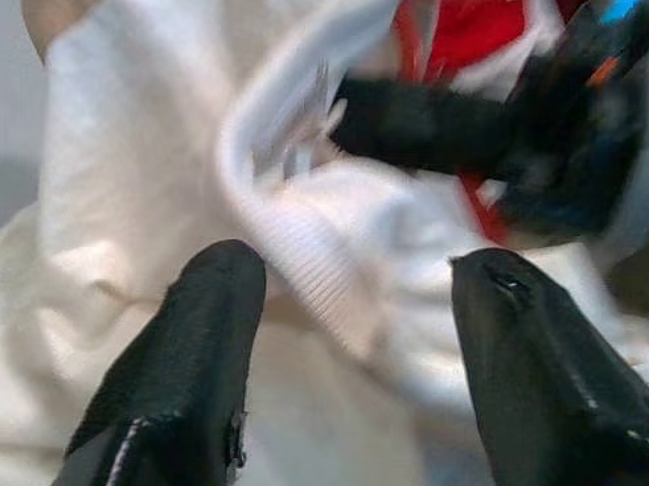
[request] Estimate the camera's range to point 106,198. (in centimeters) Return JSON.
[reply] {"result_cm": 22.6}
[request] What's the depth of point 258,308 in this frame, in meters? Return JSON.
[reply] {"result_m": 0.091}
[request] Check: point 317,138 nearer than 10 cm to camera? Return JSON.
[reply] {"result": false}
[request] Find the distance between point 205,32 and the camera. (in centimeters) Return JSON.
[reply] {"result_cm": 21.6}
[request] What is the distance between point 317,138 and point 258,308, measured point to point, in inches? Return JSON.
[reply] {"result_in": 4.1}
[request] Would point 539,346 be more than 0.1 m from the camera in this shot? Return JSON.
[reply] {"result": false}
